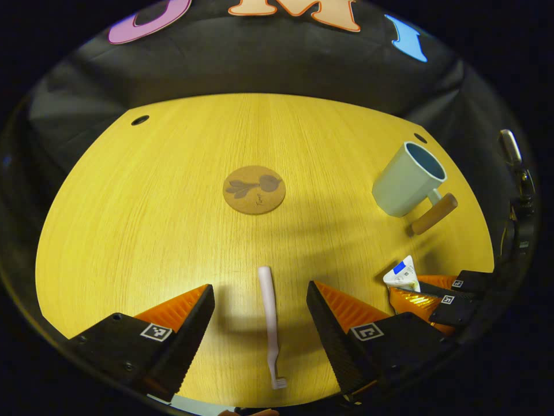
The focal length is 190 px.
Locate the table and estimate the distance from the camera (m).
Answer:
(152, 219), 0.205 m

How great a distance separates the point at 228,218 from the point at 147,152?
0.814ft

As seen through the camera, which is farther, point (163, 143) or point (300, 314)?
point (163, 143)

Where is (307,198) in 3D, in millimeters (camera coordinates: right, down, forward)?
(43, -15, 253)

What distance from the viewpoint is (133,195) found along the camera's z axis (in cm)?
22.4

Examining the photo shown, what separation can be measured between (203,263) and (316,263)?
128 mm

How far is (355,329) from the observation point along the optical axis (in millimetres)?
69

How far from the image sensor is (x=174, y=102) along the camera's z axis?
15.82 inches

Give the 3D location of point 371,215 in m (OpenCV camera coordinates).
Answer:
(0.139, 0.012, 0.247)

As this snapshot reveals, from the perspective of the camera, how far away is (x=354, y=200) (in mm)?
259

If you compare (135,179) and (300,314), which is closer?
(300,314)

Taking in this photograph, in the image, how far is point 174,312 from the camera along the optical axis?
0.282ft

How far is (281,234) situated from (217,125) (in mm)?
293

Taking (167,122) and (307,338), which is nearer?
(307,338)

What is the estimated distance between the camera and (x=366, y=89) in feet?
1.24

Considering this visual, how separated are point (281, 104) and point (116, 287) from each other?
54.3cm

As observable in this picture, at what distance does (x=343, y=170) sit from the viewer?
29.2 cm

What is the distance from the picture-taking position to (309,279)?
0.620ft
